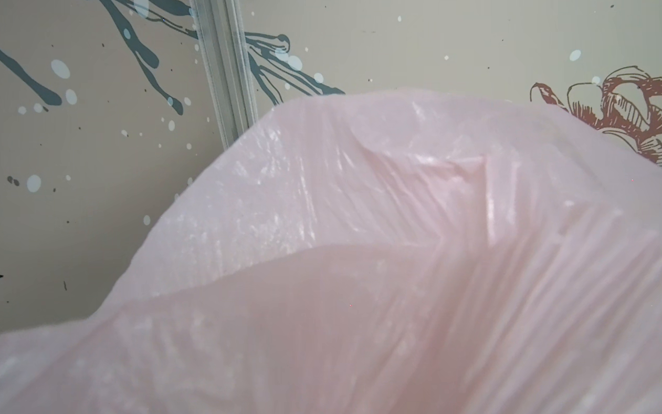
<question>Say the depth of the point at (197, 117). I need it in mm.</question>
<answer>roughly 471 mm</answer>
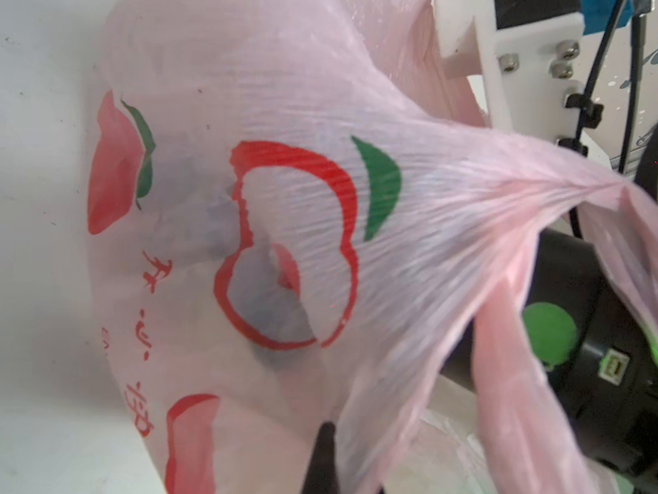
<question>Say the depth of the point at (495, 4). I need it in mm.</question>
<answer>roughly 158 mm</answer>
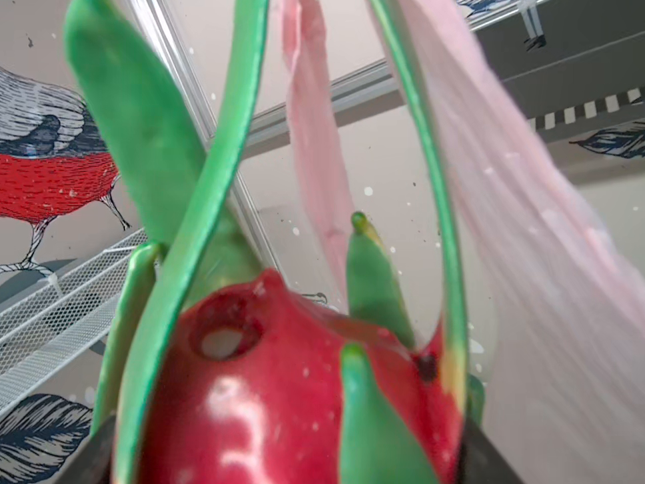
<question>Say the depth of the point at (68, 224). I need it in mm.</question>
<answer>roughly 528 mm</answer>
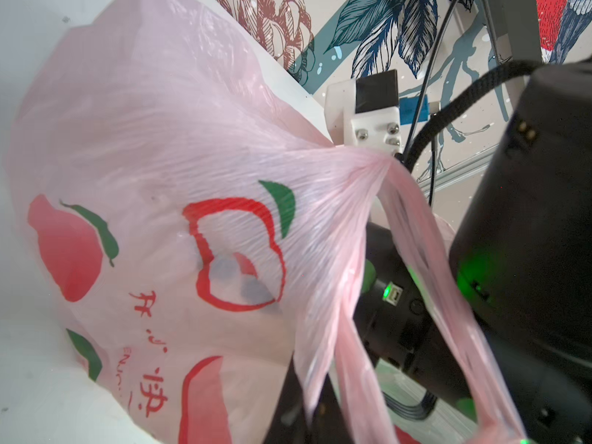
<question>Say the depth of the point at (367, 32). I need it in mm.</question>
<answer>roughly 526 mm</answer>
